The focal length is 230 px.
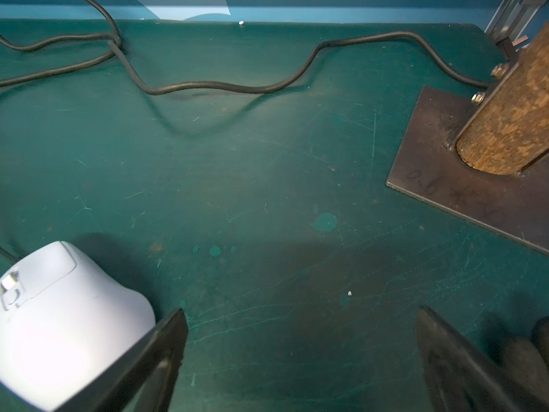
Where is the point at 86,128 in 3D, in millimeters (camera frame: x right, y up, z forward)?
(-197, 76, 260)

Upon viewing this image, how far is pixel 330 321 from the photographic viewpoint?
0.154 metres

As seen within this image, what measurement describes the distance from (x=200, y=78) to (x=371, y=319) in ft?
0.994

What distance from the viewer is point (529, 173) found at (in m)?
0.189

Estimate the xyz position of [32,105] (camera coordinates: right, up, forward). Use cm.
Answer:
(-27.4, 10.7, 28.4)

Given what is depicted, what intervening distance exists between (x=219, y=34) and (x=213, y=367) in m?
0.388

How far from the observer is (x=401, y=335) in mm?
145

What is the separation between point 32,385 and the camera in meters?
0.131

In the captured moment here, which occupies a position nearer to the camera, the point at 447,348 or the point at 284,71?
the point at 447,348

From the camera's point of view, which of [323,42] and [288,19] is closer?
[323,42]

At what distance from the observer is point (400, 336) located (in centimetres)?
14.5

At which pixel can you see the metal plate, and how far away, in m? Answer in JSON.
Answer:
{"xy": [464, 200], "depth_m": 0.183}

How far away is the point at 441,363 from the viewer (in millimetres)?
75

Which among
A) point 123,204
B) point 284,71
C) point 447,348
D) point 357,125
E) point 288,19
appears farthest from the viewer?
point 288,19

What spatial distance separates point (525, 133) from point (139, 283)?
0.292m

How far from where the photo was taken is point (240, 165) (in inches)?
8.75

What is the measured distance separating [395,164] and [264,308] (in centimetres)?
16.5

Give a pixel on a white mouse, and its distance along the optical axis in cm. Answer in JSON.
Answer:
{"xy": [55, 321], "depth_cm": 13.7}

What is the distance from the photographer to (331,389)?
137 millimetres
